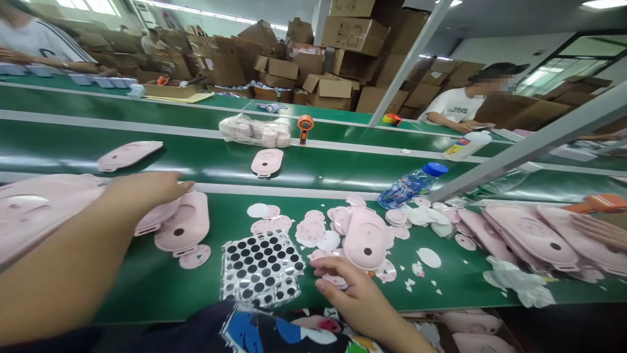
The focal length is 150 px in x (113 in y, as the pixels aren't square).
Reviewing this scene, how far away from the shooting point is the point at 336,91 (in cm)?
153.3

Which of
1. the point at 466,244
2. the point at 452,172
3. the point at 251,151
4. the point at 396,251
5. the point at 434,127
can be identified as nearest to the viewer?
the point at 396,251

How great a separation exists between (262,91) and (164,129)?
174.7 centimetres

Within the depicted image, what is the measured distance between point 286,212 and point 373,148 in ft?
1.942

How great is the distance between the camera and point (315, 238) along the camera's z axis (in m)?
0.357

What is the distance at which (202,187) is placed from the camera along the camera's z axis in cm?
44.5

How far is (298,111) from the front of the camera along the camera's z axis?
109.4 centimetres

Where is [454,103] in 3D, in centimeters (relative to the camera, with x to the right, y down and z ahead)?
(117.5, -81.4, 127.8)

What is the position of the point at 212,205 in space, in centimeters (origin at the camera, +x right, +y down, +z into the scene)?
(-25.8, 9.6, 39.2)

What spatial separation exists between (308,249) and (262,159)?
37.8 centimetres

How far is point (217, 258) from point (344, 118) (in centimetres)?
126.0

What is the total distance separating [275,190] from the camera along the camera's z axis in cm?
46.9

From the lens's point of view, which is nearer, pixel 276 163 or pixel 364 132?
pixel 276 163

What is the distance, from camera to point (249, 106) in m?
1.006

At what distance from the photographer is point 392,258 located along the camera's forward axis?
1.149 feet

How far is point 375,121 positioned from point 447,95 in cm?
84.5

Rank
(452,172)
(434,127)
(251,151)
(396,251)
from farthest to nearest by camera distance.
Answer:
(434,127), (452,172), (251,151), (396,251)

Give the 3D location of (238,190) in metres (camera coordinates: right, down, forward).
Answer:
(-0.219, 0.053, 0.450)

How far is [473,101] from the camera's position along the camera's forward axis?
4.150 ft

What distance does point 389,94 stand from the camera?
0.821 metres

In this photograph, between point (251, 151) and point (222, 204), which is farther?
point (251, 151)

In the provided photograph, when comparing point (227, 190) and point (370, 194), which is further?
point (370, 194)

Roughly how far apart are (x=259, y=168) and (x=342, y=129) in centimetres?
179.7
